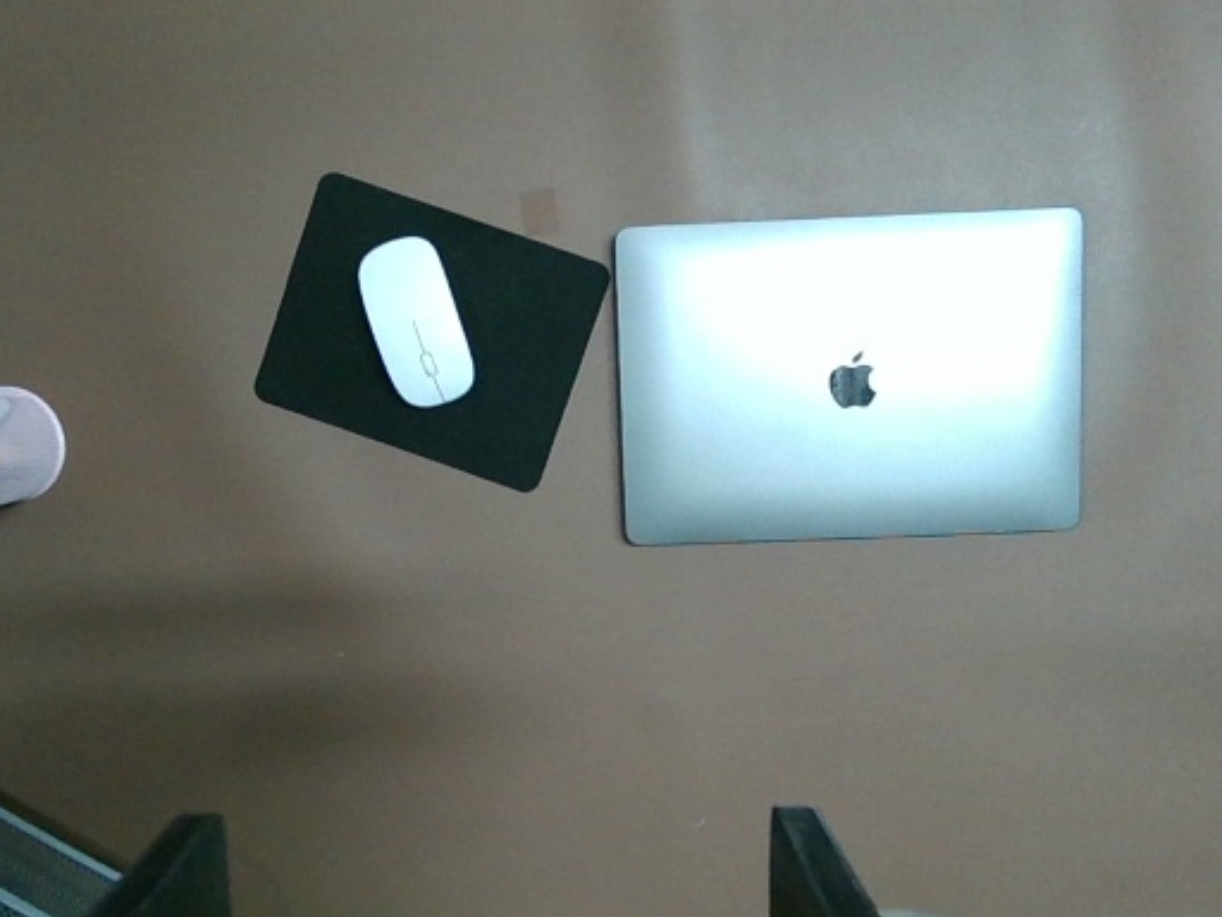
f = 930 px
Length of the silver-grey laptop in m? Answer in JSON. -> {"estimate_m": 0.300}
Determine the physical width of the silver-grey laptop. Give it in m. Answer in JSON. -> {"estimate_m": 0.209}
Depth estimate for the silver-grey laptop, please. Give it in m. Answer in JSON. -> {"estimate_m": 0.610}
